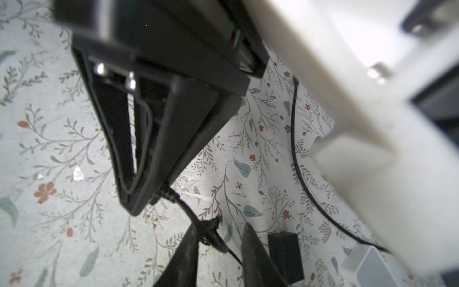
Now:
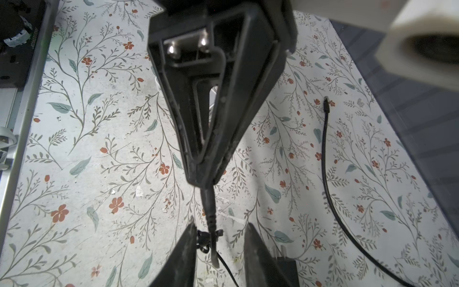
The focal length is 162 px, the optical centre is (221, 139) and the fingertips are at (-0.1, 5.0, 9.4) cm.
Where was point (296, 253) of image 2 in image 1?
[266, 226]
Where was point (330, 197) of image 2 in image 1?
[298, 168]
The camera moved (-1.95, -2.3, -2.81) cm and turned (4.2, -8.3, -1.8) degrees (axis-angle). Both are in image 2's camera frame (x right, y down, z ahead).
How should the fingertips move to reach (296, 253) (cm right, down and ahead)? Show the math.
In image 1: (266, 226)
Lens distortion: small
Corrected for the turn = (266, 226) rotated by (-4.2, 8.3, 1.8) degrees = (292, 249)
Shift in x = 292 - 296 = -4 px, too small to triangulate
Depth: about 24.2 cm
Right of the camera: about 11.4 cm
Down from the camera: about 16.0 cm
From the fingertips = (right, down, depth) - fingertips = (11.4, 16.0, 24.2) - (-0.1, 5.0, 9.4) = (11.5, 11.0, 14.8) cm
Between the fingers? no
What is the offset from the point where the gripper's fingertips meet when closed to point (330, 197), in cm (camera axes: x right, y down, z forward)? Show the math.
In image 1: (298, 168)
Lens distortion: small, but non-square pixels can throw off triangulation
Depth: about 27.9 cm
Right of the camera: about 19.0 cm
Down from the camera: about 9.3 cm
From the fingertips = (right, down, depth) - fingertips = (19.0, 9.3, 27.9) - (-0.1, 5.0, 9.4) = (19.1, 4.3, 18.5) cm
Between the fingers? no
